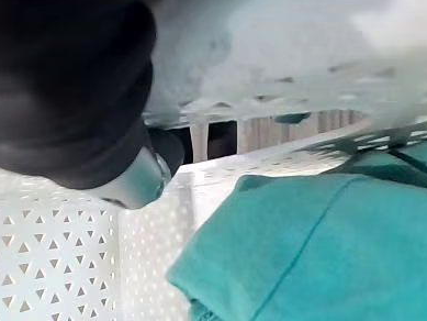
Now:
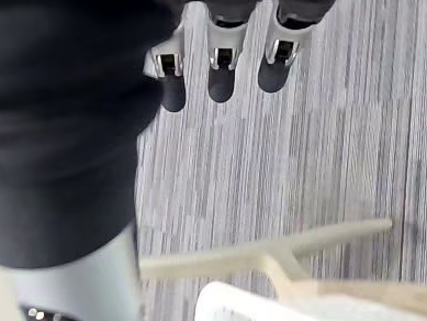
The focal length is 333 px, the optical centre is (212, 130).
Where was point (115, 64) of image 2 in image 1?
on the gripper
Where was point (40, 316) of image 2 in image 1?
moved
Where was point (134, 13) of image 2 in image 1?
on the gripper
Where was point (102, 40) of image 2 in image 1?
on the gripper
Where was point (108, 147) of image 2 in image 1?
on the gripper
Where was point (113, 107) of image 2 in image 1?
on the gripper
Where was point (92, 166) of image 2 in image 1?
on the gripper
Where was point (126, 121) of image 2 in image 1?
on the gripper
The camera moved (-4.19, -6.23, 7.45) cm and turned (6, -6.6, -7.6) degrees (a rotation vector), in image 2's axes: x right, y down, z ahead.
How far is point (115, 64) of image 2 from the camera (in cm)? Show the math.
In image 1: it moves with the camera, so can't triangulate
Depth: about 5.5 cm
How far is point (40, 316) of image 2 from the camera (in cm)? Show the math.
In image 1: it moved, so can't triangulate
Depth: about 7.1 cm
